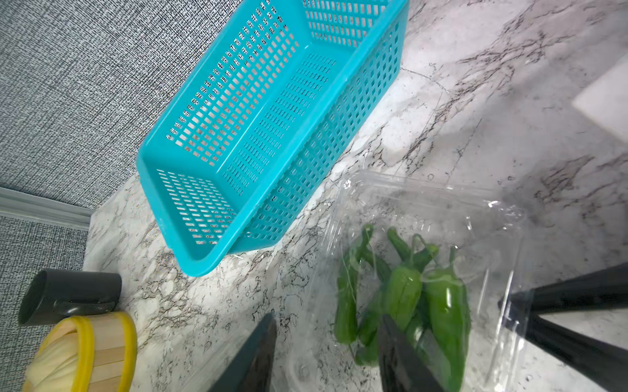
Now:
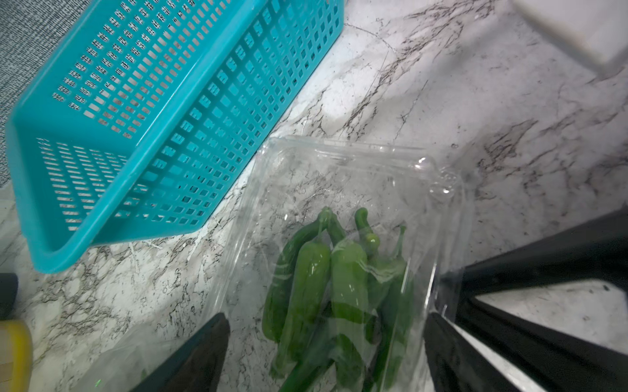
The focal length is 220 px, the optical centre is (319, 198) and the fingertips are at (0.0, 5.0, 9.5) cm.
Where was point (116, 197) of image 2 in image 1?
[245, 222]
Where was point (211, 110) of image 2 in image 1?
[304, 153]
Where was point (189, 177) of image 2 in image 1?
[280, 203]
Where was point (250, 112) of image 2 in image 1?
[325, 149]
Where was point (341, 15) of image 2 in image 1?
[398, 63]
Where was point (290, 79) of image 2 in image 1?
[356, 119]
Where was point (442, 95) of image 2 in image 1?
[496, 132]
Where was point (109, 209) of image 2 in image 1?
[239, 230]
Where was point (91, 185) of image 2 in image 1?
[197, 207]
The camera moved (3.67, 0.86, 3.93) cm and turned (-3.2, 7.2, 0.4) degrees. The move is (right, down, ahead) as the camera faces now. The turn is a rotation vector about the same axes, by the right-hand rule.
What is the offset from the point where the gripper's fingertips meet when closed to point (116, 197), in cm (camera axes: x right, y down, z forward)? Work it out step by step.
Same point in image 1: (245, 222)
Lens distortion: small
With the camera's turn undone = (245, 222) rotated by (3.2, -7.2, -0.4) degrees = (213, 211)
Parallax in x = 213 − 116 = 97 px
Pixels from centre = 213 − 319 = -106 px
Depth = (focal length × move right − pixels from centre × move ahead) / parallax = (220 × 3.67 − (-106) × 3.93) / 97 = (807.4 − (-416.58)) / 97 = 1223.98 / 97 = 12.6 cm
Right of the camera = (x − centre x) × depth / focal length = (116 − 319) × 12.6 / 220 = -11.6 cm
Down from the camera = (y − centre y) × depth / focal length = (197 − 198) × 12.6 / 220 = -0.1 cm
From the fingertips = (right, down, depth) − fingertips = (-11.6, -0.1, 12.6) − (0.0, 5.0, 9.5) = (-11.6, -5.1, 3.1) cm
Between the fingers? no
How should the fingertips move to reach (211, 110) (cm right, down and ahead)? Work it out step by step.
Same point in image 1: (304, 153)
Lens distortion: small
With the camera's turn undone = (304, 153) rotated by (3.2, -7.2, -0.4) degrees = (275, 139)
Parallax in x = 275 − 211 = 64 px
Pixels from centre = 275 − 319 = -44 px
Depth = (focal length × move right − pixels from centre × move ahead) / parallax = (220 × 3.67 − (-44) × 3.93) / 64 = (807.4 − (-172.92)) / 64 = 980.32 / 64 = 15.3 cm
Right of the camera ≈ -7.6 cm
Down from the camera ≈ -5.8 cm
From the fingertips = (right, down, depth) − fingertips = (-7.6, -5.8, 15.3) − (0.0, 5.0, 9.5) = (-7.6, -10.8, 5.8) cm
Between the fingers? no
